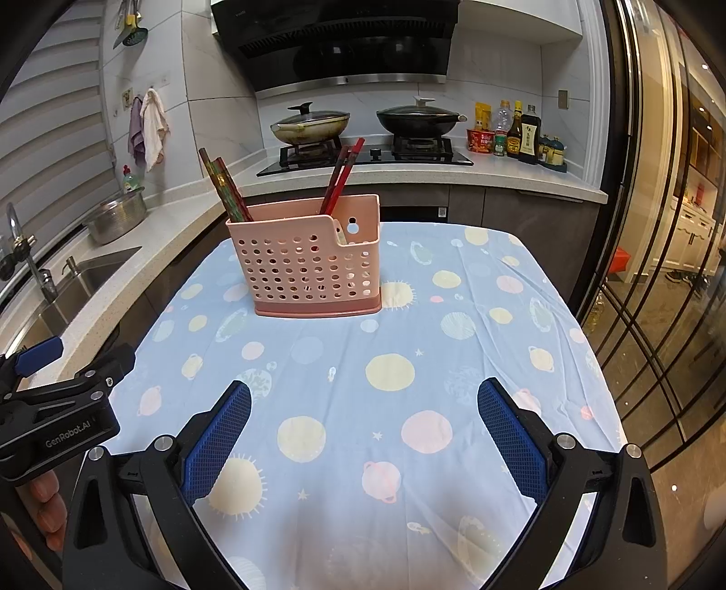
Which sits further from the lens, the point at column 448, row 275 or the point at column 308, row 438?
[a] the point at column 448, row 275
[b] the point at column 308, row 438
[a] the point at column 448, row 275
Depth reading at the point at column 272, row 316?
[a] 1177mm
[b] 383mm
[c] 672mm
[b] 383mm
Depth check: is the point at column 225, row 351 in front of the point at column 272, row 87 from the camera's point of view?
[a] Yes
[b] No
[a] Yes
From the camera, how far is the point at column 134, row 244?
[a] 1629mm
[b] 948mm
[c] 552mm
[c] 552mm
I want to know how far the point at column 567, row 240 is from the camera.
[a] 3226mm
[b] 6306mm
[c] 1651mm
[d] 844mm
[d] 844mm
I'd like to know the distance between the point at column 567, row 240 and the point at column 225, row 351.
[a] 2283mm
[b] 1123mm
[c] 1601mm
[b] 1123mm
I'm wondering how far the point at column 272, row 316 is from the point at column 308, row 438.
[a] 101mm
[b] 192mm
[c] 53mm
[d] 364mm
[b] 192mm
